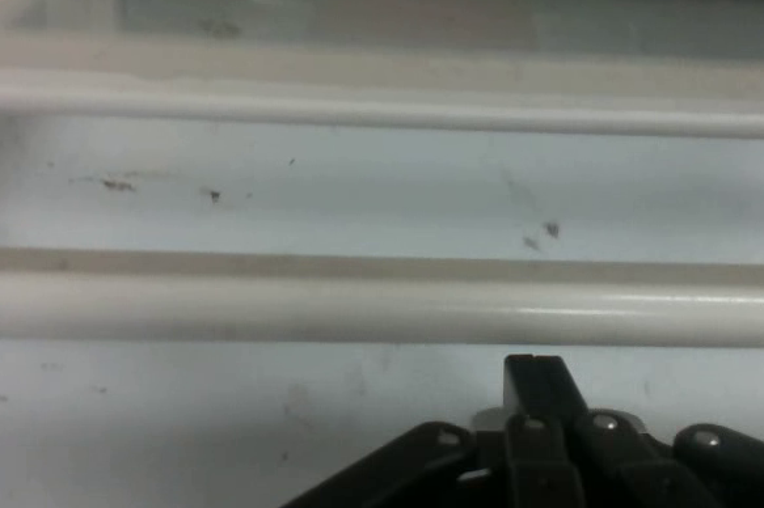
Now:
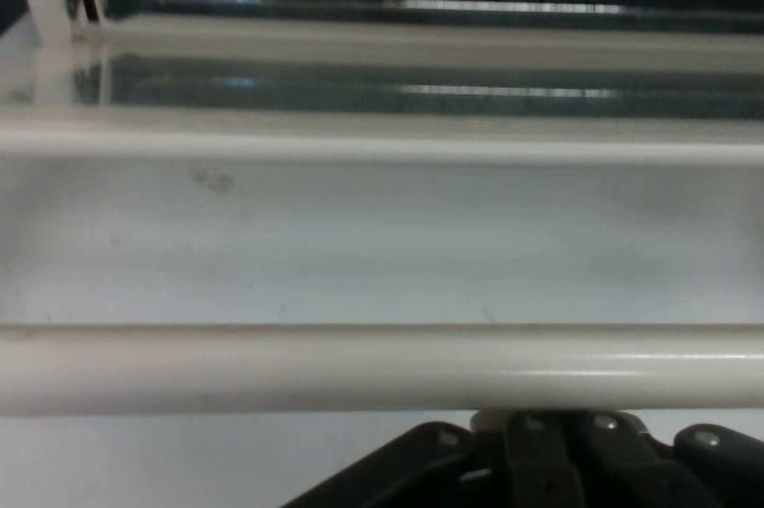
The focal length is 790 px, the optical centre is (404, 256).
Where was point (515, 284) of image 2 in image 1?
[535, 140]
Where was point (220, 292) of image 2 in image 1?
[228, 140]
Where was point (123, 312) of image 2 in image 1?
[127, 156]
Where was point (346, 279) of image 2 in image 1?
[359, 131]
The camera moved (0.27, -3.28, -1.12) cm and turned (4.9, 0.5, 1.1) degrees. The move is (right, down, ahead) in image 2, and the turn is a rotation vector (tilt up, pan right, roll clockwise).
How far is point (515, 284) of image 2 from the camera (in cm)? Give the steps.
In image 1: (535, 140)
Lens distortion: small
With the camera's turn undone = (535, 140) rotated by (-4.9, -0.5, -1.1) degrees = (525, 206)
Disparity in y = 206 - 284 = -78 px
Pixels from centre = 206 - 256 = -50 px
Depth = (focal length · move down - pixels from centre · move ahead) / disparity = (790 · (-3.28) - (-50) · (-1.12)) / (-78) = (-2591.2 - 56) / (-78) = -2647.2 / (-78) = 33.9 cm
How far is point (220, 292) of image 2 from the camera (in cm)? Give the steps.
In image 1: (228, 140)
Lens distortion: small
With the camera's turn undone = (228, 140) rotated by (-4.9, -0.5, -1.1) degrees = (221, 212)
Disparity in y = 212 - 292 = -80 px
Pixels from centre = 212 - 256 = -44 px
Depth = (focal length · move down - pixels from centre · move ahead) / disparity = (790 · (-3.28) - (-44) · (-1.12)) / (-80) = (-2591.2 - 49.28) / (-80) = -2640.48 / (-80) = 33.0 cm
